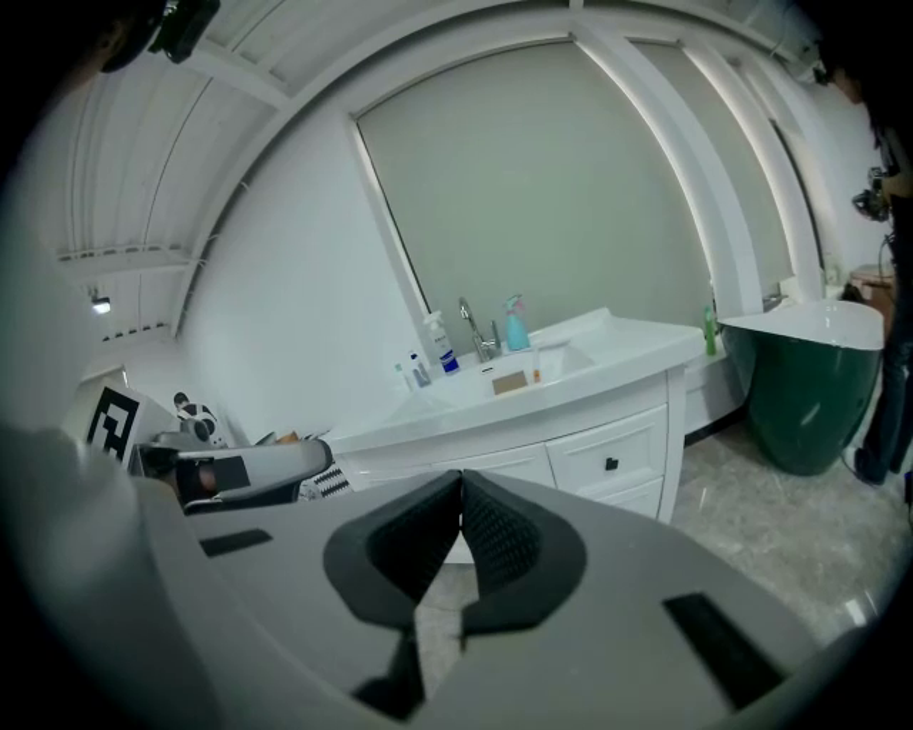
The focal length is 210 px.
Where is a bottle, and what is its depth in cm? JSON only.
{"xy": [435, 328], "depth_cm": 82.6}
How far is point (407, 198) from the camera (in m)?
0.98
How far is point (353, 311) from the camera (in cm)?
99.6
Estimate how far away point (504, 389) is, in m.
0.75
